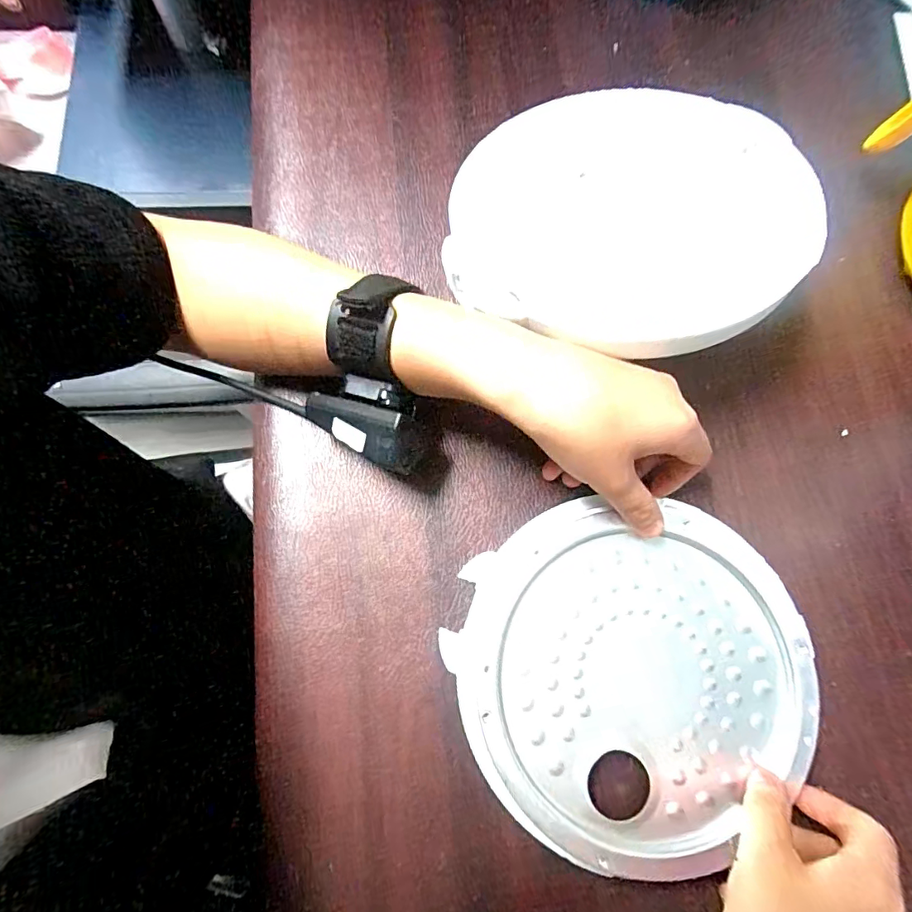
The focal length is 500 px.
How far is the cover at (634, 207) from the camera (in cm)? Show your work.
Edge pixels: (447, 223), (827, 223)
Physical size ≈ 23.4 cm
Size in the image = 827 − 447 = 380 px
Depth = focal length × physical size / size in the image = 500 × 23.4 / 380 = 30.8 cm
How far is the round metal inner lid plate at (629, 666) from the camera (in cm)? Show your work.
Edge pixels: (667, 497), (667, 881)
Physical size ≈ 21.7 cm
Size in the image = 881 − 497 = 384 px
Depth = focal length × physical size / size in the image = 500 × 21.7 / 384 = 28.3 cm
